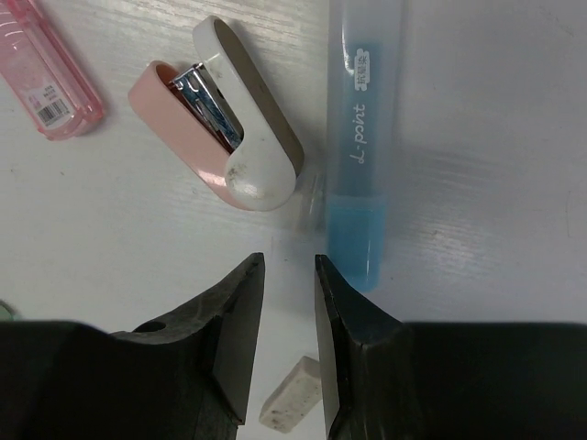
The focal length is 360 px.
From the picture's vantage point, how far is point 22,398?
30mm

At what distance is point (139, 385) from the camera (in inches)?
1.83

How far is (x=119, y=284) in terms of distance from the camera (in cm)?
19.0

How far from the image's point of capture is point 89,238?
17.8 centimetres

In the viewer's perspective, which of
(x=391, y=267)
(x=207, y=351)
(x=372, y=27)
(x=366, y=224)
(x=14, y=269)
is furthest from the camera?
(x=14, y=269)

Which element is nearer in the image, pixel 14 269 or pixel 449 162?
pixel 449 162

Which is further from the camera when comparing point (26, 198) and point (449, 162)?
point (26, 198)

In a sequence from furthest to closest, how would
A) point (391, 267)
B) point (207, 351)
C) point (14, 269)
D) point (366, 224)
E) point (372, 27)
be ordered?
point (14, 269) > point (391, 267) > point (366, 224) > point (372, 27) > point (207, 351)

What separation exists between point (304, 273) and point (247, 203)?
0.06 metres

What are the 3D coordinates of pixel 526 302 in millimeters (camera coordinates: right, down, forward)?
(107, 40, 170)

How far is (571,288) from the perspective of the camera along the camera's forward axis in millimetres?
164

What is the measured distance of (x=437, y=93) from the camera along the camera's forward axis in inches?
5.25

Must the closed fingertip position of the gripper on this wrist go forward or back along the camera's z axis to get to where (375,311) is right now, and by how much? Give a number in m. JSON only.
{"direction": "back", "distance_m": 0.061}

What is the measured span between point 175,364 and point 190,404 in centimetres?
1.7

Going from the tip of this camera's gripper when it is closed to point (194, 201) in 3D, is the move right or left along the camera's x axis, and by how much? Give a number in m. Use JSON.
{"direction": "left", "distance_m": 0.043}

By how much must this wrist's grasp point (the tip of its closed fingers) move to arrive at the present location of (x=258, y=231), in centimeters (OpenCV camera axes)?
(-1.4, -1.3, 1.8)

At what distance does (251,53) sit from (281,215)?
0.221ft

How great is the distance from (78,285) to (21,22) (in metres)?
0.13

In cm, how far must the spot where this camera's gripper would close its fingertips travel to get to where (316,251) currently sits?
2.4

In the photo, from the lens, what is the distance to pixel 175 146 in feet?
0.42

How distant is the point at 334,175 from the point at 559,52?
0.291ft

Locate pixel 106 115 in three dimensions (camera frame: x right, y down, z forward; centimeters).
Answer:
(-8.1, -4.2, 14.9)

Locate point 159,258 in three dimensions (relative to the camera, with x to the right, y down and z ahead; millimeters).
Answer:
(-71, 21, 180)

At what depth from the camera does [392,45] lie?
0.393 feet

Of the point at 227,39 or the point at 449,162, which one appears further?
the point at 449,162

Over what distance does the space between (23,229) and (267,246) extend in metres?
0.12

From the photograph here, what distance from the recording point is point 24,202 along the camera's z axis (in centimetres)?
17.2
